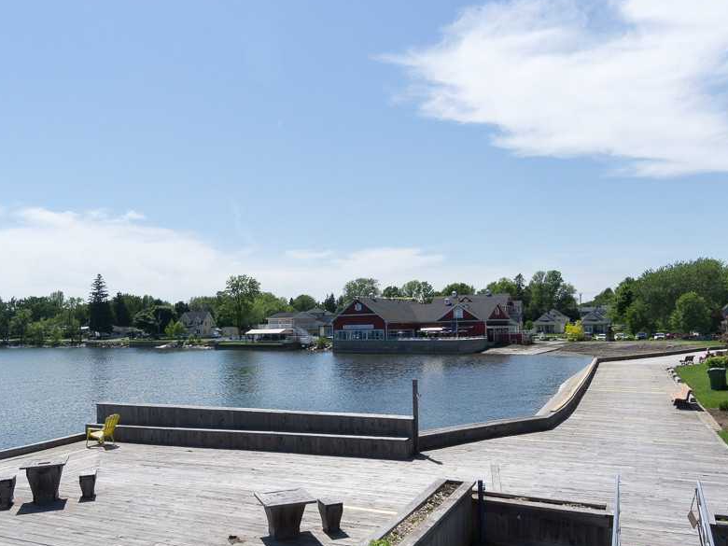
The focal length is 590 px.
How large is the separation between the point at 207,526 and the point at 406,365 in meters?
56.7

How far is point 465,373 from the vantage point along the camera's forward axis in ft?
176

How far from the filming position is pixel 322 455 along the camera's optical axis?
1287cm

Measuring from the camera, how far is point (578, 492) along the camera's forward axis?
1020 centimetres

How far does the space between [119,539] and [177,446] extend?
20.0ft

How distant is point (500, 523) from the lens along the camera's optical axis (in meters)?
8.51

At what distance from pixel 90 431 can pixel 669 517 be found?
1282 cm

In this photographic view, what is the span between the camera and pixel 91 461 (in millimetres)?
12809

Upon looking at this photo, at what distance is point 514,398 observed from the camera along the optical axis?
3529cm

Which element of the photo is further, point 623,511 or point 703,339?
point 703,339

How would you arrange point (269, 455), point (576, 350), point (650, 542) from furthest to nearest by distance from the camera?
point (576, 350), point (269, 455), point (650, 542)

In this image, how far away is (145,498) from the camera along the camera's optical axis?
9.98 m

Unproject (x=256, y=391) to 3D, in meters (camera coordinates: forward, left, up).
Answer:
(44.96, 8.51, -9.37)

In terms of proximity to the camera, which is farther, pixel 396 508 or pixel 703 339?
pixel 703 339

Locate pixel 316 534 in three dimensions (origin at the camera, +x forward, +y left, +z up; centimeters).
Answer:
(833, 71, -381)

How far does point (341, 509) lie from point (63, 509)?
504 centimetres

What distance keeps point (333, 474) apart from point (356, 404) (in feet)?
80.8

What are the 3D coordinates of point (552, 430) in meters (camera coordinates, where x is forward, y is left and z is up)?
(15.86, -4.89, -4.24)

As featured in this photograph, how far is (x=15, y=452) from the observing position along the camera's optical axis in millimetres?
13683

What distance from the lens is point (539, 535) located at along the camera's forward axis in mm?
8309

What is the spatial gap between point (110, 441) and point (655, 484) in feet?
40.3

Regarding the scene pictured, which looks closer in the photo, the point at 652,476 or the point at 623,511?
the point at 623,511

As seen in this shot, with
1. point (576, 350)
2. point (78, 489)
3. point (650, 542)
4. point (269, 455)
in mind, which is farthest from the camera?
point (576, 350)
